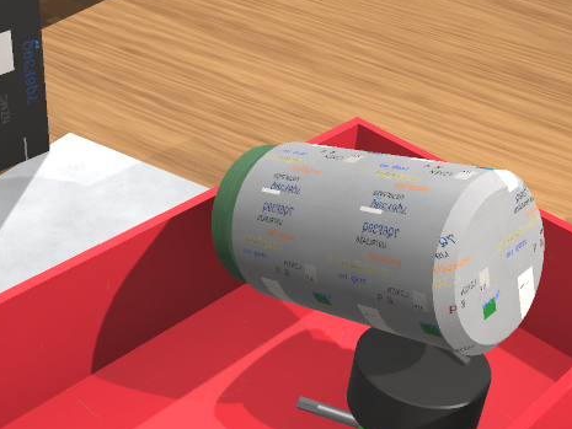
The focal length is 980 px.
For this image, determine the depth of the cylinder near (416, 392). Give it in inches. Number only. Answer: 16.9
From where this photo was taken, how far away is point (453, 203), in inches? Number only. Answer: 15.2
Let me know the depth of the jar near (384, 240). Give it in inches. Number only. Answer: 15.7
how far away is point (247, 414) from the camera in this shot
Give it in inches. Number only. Answer: 18.6
If I'm looking through this camera, how far away is point (183, 300), in inches? Number only. Answer: 20.3
